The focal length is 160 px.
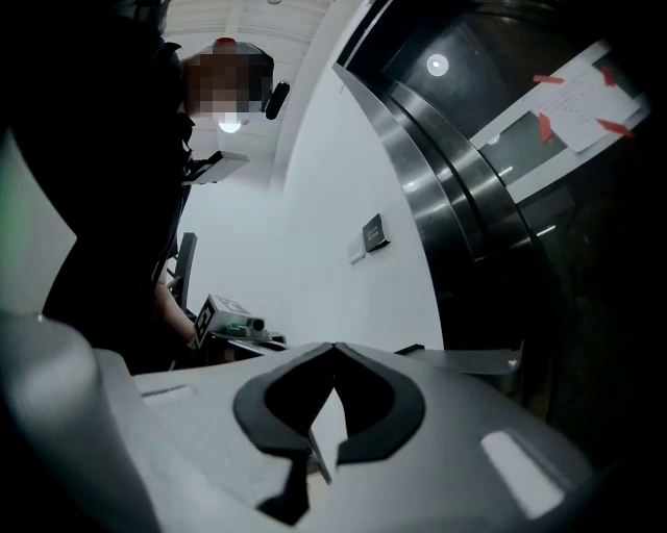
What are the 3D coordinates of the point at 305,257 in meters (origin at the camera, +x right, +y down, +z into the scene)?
(-0.185, -0.047, 0.999)

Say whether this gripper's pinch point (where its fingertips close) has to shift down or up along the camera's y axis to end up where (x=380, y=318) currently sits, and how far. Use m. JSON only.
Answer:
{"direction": "down", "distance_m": 0.084}

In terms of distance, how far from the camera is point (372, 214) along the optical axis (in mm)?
448

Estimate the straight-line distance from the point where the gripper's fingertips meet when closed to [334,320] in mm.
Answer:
519

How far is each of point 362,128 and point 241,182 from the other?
9.256 feet

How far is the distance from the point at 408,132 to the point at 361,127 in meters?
0.407

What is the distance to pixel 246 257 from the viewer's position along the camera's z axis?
2126mm

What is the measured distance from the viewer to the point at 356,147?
0.566 m

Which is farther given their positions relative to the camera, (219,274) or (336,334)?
(219,274)

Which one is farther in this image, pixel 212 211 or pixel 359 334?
pixel 212 211

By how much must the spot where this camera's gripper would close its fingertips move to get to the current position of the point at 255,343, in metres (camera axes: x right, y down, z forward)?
(-0.095, 0.048, 0.072)

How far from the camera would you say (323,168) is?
34.98 inches

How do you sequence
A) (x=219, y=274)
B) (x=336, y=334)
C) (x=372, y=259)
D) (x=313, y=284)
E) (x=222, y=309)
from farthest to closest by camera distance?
1. (x=219, y=274)
2. (x=313, y=284)
3. (x=336, y=334)
4. (x=372, y=259)
5. (x=222, y=309)

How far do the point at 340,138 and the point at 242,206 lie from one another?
227.8cm

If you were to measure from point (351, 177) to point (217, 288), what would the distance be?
7.292ft

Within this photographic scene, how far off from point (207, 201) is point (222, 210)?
0.360m

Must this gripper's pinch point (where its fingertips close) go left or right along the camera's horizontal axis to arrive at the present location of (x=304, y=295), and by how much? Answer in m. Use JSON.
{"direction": "left", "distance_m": 0.178}

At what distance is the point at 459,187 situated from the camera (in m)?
0.215

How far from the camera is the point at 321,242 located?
78.9cm

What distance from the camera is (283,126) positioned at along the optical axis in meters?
2.086

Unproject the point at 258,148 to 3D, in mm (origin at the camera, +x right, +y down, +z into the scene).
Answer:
(-1531, -2365, 2570)

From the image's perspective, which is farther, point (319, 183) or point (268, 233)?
point (268, 233)

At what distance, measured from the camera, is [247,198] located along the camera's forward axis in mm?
2416

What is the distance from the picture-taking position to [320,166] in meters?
0.945

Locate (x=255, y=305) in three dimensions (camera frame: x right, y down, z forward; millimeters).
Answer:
(-1082, 559, 1991)

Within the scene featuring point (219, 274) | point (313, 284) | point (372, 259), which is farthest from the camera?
point (219, 274)

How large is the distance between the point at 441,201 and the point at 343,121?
0.874m
